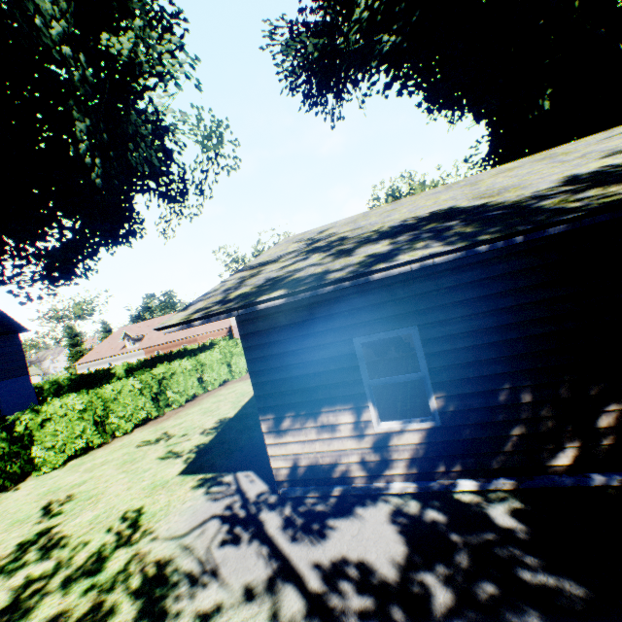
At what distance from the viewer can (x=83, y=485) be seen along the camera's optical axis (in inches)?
345

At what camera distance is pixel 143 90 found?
436 inches

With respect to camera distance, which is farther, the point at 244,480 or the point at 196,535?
the point at 244,480

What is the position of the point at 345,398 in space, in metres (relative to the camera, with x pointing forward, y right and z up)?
(5.29, 0.59, -1.50)

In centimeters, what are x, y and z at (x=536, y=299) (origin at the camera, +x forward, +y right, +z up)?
(431, 313, 15)

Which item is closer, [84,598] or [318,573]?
[318,573]

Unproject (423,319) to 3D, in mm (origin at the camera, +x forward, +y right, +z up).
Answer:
(4793, 1730, -127)

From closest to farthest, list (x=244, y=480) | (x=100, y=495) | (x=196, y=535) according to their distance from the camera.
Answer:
(x=196, y=535)
(x=244, y=480)
(x=100, y=495)

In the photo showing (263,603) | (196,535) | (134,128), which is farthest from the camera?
(134,128)

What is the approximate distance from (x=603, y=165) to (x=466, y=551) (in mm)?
5661

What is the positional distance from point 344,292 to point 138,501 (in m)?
6.70

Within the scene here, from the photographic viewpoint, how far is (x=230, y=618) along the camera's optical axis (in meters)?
3.67

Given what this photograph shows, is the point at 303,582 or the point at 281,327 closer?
the point at 303,582

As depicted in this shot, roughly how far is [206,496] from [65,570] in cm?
240

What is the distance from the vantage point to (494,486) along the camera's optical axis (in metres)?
4.59

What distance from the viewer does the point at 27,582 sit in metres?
5.20

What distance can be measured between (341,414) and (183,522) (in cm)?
368

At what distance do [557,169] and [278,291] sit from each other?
544 centimetres

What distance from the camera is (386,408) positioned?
865cm

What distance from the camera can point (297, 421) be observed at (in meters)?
5.60

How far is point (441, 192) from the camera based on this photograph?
26.0 ft

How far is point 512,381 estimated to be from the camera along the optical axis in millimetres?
4488

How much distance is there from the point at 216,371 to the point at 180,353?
12.7 meters
